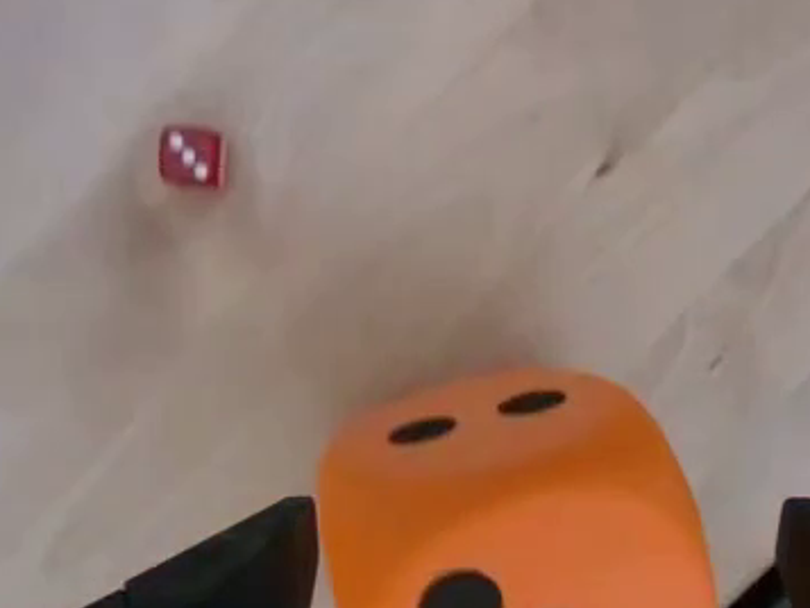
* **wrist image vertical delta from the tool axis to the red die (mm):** up: 53
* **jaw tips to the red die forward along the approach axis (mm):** 86
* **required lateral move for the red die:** left
